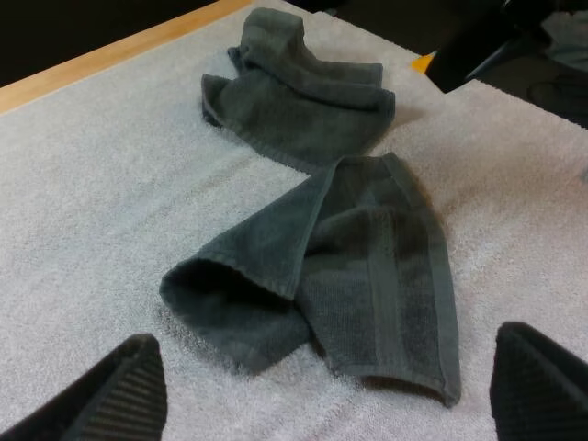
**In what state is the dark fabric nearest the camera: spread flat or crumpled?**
Crumpled and loosely folded

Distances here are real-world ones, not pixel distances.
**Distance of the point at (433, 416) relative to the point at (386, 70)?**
44.9 cm.

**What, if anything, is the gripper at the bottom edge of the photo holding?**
The gripper is not holding anything.

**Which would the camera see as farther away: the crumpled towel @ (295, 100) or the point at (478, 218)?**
The crumpled towel @ (295, 100).

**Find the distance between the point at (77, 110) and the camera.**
61.9 cm.

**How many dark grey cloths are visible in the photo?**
There are two dark grey cloths.

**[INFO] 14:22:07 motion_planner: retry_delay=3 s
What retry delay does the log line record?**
3 s

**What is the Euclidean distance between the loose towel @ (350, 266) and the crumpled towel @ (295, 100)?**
21.8 cm.

